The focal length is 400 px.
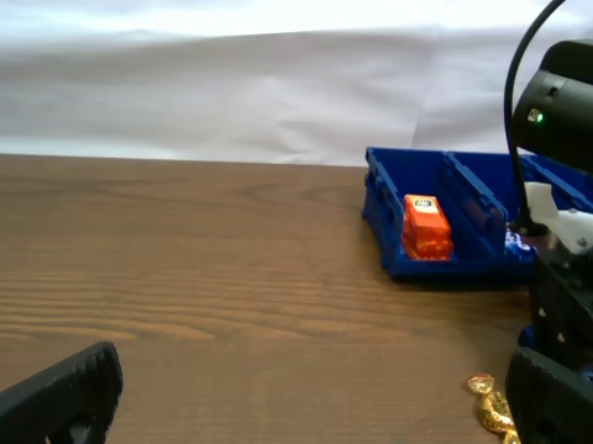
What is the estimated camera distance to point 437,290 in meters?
0.386

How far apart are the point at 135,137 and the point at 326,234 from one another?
33.7 cm

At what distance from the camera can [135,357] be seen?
0.302 metres

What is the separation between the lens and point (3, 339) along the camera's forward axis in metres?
0.309

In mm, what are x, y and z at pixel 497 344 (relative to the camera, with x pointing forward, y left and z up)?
(329, -168, -103)

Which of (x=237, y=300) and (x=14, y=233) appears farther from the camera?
(x=14, y=233)

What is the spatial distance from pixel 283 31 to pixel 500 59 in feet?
1.001

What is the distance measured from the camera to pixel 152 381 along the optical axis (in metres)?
0.285

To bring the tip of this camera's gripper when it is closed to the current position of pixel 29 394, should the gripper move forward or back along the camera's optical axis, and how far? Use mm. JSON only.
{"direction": "back", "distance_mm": 23}

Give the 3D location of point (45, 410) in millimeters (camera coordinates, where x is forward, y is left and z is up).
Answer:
(76, 48, -36)

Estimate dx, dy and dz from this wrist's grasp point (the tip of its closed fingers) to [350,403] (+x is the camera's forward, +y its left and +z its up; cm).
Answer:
(18.0, -3.5, -9.1)

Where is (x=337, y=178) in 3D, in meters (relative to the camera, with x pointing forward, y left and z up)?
(0.591, -0.062, 0.065)

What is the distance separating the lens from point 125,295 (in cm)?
35.7

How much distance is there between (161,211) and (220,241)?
99 mm

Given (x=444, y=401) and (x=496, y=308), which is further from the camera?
(x=496, y=308)

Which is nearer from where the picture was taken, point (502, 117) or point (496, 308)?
point (496, 308)

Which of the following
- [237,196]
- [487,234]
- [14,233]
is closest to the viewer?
[487,234]

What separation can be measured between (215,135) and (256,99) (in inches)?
3.25

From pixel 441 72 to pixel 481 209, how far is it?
25.9cm

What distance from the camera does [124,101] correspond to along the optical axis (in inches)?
22.37

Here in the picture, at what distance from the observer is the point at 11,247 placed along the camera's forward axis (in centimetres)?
40.9

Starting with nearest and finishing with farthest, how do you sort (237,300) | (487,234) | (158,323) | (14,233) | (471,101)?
1. (158,323)
2. (237,300)
3. (487,234)
4. (14,233)
5. (471,101)

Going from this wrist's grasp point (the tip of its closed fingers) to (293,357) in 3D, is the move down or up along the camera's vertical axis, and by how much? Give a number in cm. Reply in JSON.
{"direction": "down", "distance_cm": 6.9}

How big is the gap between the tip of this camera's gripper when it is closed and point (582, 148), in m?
0.208

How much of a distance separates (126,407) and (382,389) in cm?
17.7

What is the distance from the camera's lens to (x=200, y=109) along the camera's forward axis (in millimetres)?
578

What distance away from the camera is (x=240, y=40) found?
1.739 feet
